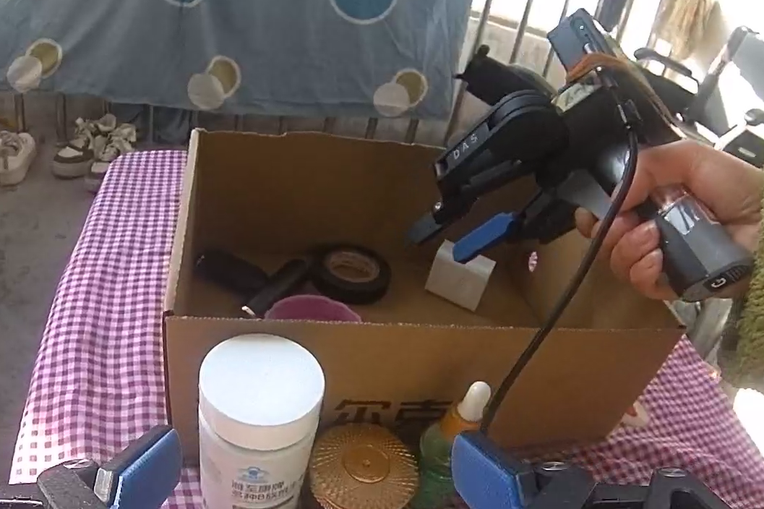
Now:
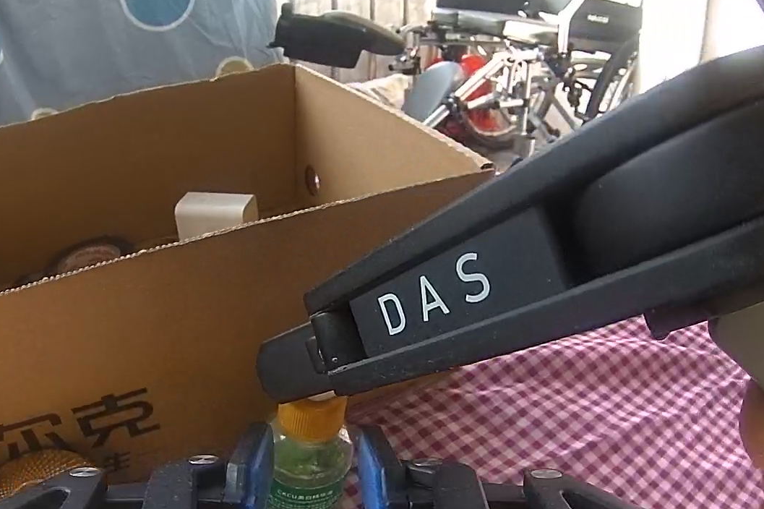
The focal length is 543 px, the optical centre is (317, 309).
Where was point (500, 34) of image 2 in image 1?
hidden
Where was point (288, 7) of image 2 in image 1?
[484, 49]
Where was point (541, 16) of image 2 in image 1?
[697, 127]
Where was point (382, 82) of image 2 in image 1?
hidden
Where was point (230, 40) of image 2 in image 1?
[415, 53]
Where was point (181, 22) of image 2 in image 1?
[375, 21]
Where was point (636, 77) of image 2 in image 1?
hidden
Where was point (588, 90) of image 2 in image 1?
hidden
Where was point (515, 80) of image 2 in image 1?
hidden
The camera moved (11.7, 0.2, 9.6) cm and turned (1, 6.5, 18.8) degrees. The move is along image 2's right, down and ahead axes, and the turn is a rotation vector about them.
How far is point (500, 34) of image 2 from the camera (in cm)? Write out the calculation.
Same point in image 1: hidden, so can't triangulate
Depth ≈ 108.1 cm
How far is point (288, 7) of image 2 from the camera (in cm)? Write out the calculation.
Same point in image 1: (484, 49)
Lens distortion: too large to triangulate
Depth ≈ 106.4 cm
